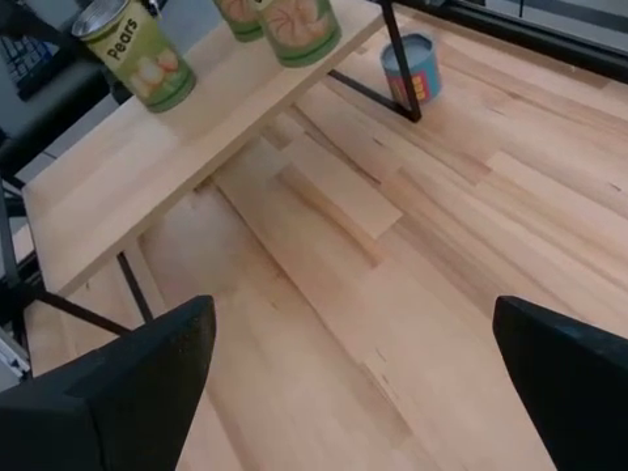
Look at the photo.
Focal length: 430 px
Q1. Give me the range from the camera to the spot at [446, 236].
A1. Close to 0.415 meters.

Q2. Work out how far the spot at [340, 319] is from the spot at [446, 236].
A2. About 0.132 meters.

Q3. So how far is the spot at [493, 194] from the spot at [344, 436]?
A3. I get 0.267 meters.

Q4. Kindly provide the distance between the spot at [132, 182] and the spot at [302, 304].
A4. Looks like 0.204 meters.

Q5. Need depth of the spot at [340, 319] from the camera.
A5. Around 0.412 meters.

